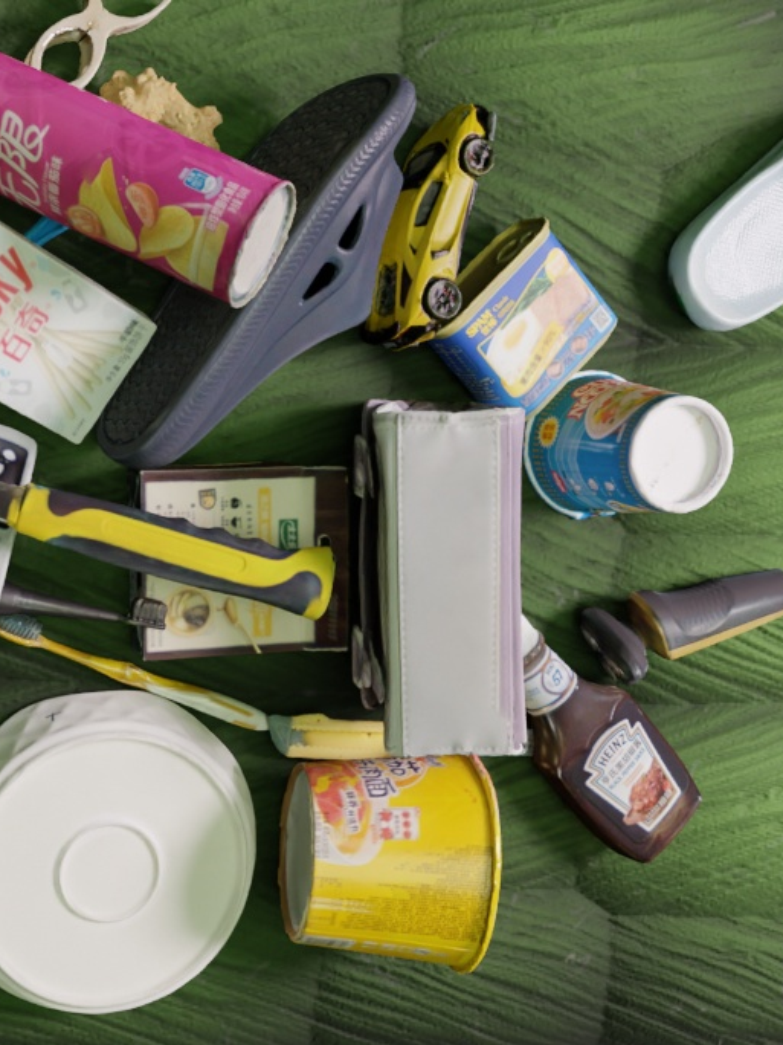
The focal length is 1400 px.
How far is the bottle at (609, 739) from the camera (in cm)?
93.4
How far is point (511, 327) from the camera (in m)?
0.846
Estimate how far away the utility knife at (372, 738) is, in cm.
91.6
